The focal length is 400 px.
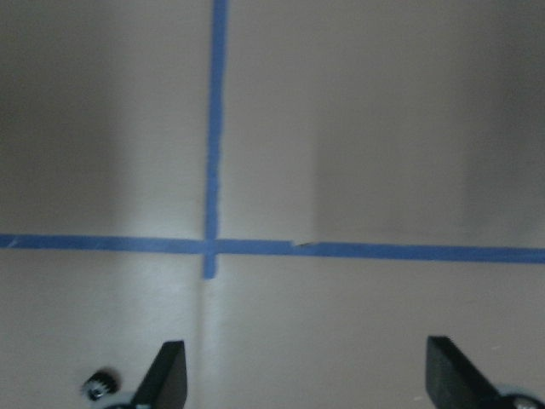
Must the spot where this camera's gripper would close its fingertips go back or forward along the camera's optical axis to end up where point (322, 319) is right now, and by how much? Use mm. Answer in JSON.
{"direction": "forward", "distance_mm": 107}

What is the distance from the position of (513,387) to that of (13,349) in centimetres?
35.1

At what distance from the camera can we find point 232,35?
25.0 cm

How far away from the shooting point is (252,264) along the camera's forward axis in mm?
266

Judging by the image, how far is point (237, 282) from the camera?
26.8 cm

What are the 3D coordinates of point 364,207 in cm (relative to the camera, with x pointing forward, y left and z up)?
(25.7, -6.0, -0.1)

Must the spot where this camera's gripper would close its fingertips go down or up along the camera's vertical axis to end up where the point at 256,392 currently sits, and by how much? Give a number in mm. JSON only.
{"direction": "down", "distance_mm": 72}

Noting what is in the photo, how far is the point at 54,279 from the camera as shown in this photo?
276mm

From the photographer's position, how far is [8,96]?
0.866ft

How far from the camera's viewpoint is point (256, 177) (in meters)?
0.26

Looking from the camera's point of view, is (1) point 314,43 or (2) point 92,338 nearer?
(1) point 314,43

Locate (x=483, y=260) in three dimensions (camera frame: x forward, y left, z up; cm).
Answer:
(25.6, -13.7, -3.5)

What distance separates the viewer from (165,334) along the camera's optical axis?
27.5 centimetres

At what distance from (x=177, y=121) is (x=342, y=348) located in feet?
0.61

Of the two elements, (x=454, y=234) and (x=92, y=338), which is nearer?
(x=454, y=234)

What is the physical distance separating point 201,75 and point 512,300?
0.25m

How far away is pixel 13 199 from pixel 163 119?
0.12m

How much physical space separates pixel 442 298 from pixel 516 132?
11.5 cm

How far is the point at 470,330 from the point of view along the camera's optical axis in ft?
0.86

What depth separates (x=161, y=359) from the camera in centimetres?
13.0

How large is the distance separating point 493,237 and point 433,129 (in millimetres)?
80

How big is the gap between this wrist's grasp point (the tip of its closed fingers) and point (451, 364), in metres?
0.06

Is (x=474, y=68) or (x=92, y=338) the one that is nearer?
(x=474, y=68)

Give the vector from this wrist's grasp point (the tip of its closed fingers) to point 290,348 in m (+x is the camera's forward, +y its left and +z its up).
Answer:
(0.110, 0.000, -0.040)

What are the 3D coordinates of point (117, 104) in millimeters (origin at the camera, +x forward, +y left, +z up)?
(260, 102, 67)
